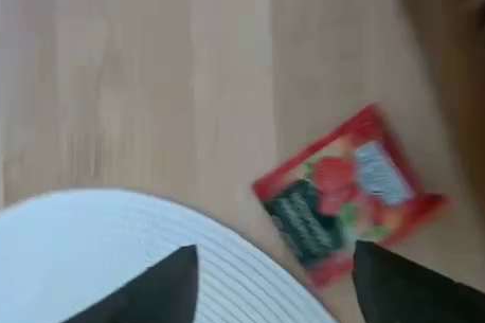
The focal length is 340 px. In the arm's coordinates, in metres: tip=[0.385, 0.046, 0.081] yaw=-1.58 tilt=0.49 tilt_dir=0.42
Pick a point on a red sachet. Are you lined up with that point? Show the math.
Red sachet: pixel (349, 205)
Where the gripper would land: (291, 240)
Gap right in the picture ≈ 0.031 m
Gap up in the picture ≈ 0.018 m
Picture right, in the arm's axes = (cos(yaw), sin(yaw)) = (cos(-1.58), sin(-1.58)) = (-0.009, -1.000)
Picture up, in the arm's axes = (-sin(yaw), cos(yaw)) = (1.000, -0.009)
Move = gap right × picture right + gap up × picture up = 0.031 × (-0.009, -1.000) + 0.018 × (1.000, -0.009) = (0.018, -0.031) m
Target = tip + move = (0.385, 0.046) + (0.018, -0.031) = (0.403, 0.015) m
Length of the move = √(0.018² + (-0.031)²) = 0.036 m
Lined up (within 0.02 m)? 0.036 ≥ 0.02, so no
